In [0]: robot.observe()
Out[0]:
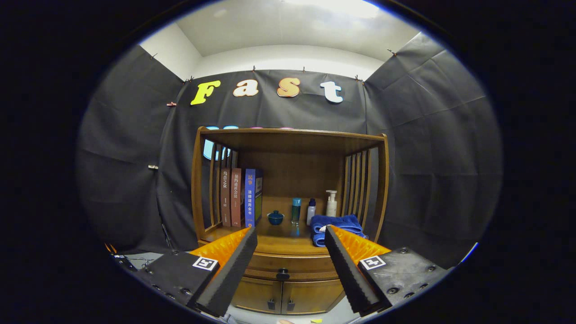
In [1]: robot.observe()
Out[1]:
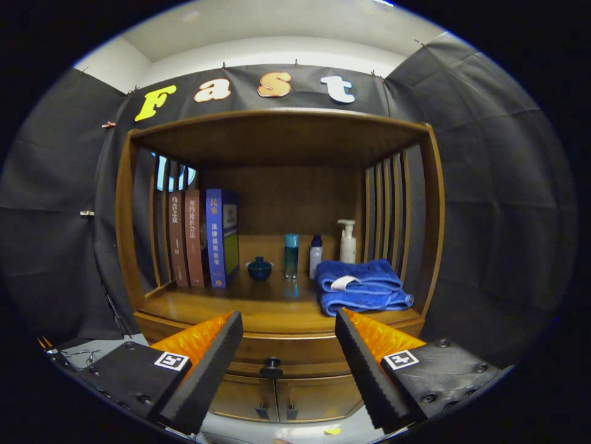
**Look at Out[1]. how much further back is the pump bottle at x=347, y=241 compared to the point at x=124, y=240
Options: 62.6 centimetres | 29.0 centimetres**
29.0 centimetres

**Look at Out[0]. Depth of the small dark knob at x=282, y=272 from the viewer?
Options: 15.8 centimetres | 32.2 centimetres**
32.2 centimetres

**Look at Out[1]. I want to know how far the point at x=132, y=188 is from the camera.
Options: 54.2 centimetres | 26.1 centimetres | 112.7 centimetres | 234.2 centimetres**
26.1 centimetres

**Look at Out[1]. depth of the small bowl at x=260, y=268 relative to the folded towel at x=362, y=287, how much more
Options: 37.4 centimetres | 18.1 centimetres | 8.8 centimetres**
18.1 centimetres

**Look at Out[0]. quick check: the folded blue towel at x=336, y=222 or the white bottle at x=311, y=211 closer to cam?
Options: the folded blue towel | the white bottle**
the folded blue towel

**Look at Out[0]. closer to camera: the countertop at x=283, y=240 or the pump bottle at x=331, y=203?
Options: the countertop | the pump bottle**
the countertop

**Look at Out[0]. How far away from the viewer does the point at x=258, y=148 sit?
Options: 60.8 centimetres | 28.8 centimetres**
60.8 centimetres

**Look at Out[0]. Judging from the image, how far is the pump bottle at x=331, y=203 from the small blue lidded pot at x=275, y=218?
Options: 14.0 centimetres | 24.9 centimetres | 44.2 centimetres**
24.9 centimetres

